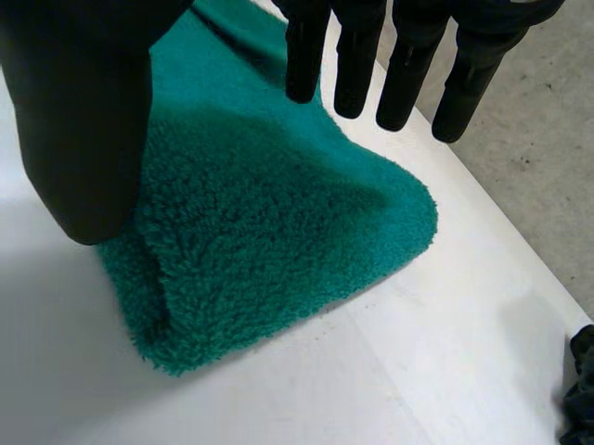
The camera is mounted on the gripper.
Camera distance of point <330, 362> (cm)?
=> 15.9 cm, roughly.
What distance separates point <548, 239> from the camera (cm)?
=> Looks like 58.6 cm.
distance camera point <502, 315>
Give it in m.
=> Around 0.319 m.
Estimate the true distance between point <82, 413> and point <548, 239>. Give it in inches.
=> Looks like 26.7 in.
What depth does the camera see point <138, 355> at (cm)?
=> 11.1 cm.
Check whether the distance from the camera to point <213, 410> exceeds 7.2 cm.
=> Yes
